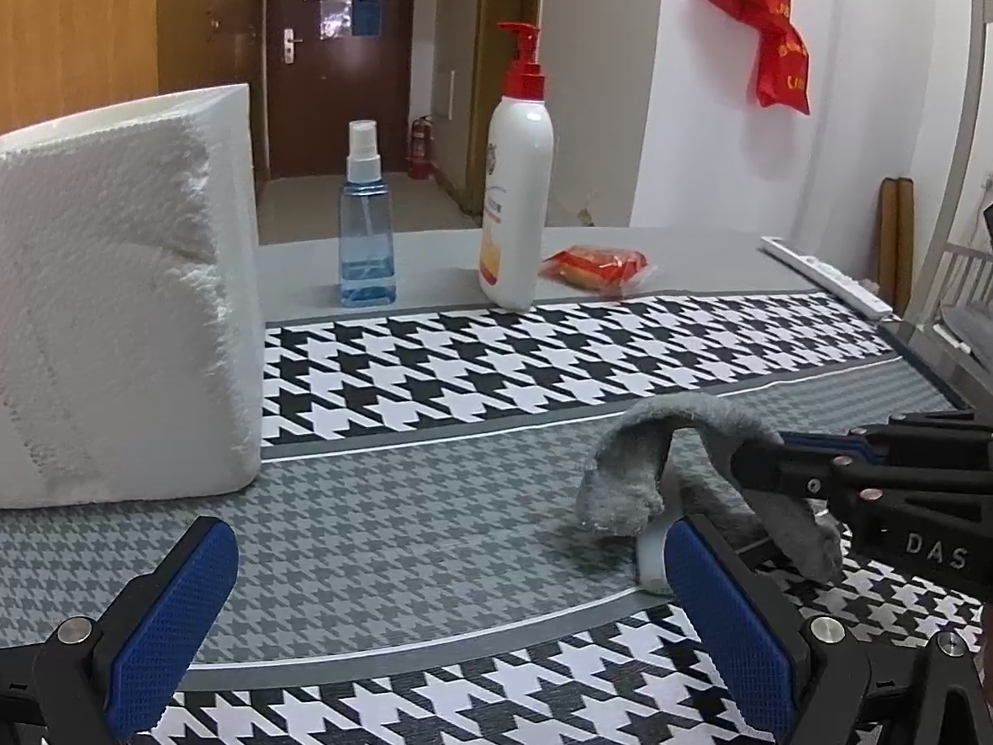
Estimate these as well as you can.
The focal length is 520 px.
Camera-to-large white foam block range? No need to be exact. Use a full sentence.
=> The camera is separated from the large white foam block by 5in.
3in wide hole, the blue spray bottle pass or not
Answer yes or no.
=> Yes.
